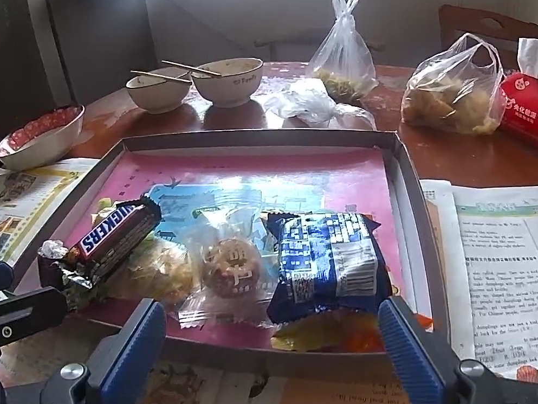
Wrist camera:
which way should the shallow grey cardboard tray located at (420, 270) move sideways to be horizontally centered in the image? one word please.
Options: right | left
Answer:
left
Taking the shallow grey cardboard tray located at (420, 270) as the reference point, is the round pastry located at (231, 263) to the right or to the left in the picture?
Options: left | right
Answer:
left
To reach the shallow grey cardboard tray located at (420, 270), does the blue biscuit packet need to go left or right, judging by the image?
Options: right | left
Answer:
right
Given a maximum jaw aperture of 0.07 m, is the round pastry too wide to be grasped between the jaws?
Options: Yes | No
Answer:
No
